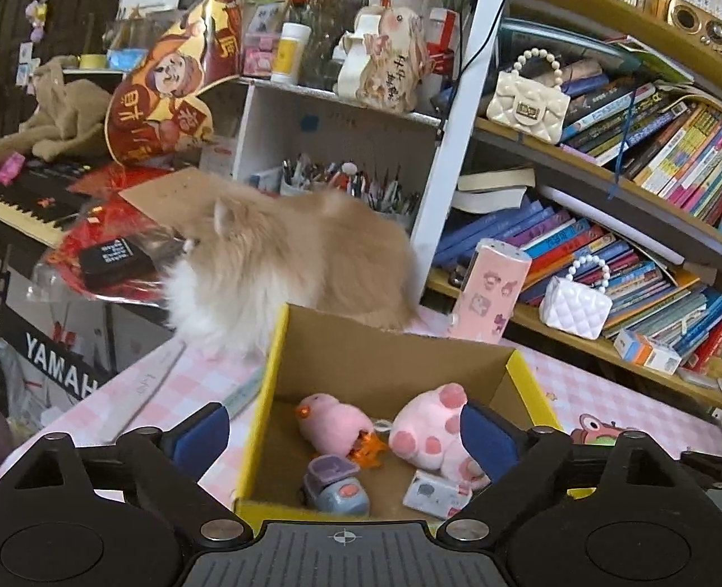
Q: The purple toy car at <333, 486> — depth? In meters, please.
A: Roughly 0.294 m.
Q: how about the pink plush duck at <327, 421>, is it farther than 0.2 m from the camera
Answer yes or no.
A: Yes.
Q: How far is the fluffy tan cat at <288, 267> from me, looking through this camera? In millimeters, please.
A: Roughly 454 mm from the viewpoint.
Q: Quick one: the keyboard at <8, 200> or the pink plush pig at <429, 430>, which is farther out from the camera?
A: The keyboard is the farther one.
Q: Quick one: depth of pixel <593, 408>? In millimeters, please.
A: The camera is 558 mm from pixel <593, 408>.
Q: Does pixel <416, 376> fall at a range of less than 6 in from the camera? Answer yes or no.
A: No.
